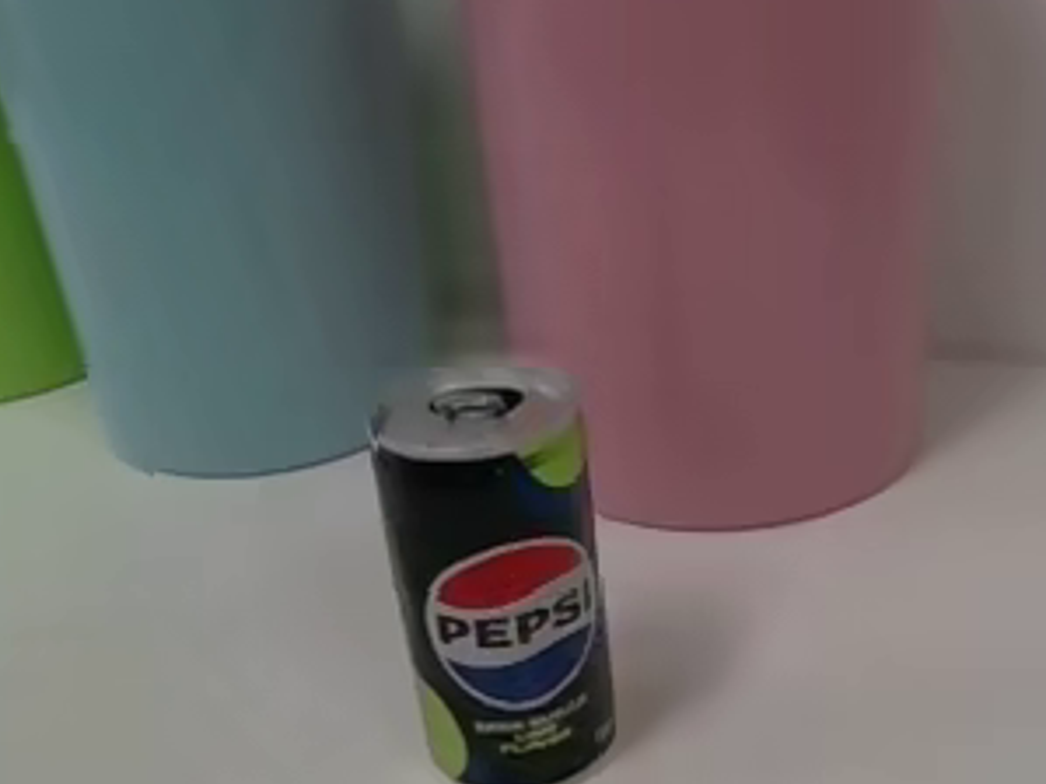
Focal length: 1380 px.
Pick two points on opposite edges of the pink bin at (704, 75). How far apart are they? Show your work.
Physical size ≈ 13.7 cm
Edges: (488, 169), (927, 124)
Size in the image = √((927 - 488)² + (169 - 124)²) = 441 px
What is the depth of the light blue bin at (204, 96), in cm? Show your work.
Physical size ≈ 14.2 cm
Edges: (30, 176), (407, 122)
Size in the image = √((407 - 30)² + (176 - 122)²) = 381 px
Depth = focal length · physical size / size in the image = 1380 · 14.2 / 381 = 51.4 cm
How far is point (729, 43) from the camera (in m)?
0.38
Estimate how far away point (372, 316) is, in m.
0.54
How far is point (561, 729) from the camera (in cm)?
35.4
